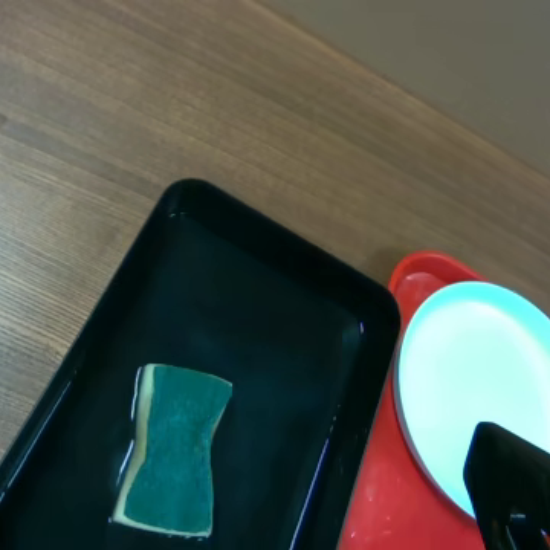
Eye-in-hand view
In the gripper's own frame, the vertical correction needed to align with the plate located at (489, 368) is 170 mm down.
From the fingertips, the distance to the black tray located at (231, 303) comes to 256 mm.
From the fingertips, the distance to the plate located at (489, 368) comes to 376 mm.
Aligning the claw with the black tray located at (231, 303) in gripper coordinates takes 8 mm to the right and 99 mm down.
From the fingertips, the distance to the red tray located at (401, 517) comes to 301 mm.
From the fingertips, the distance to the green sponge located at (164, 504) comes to 199 mm.
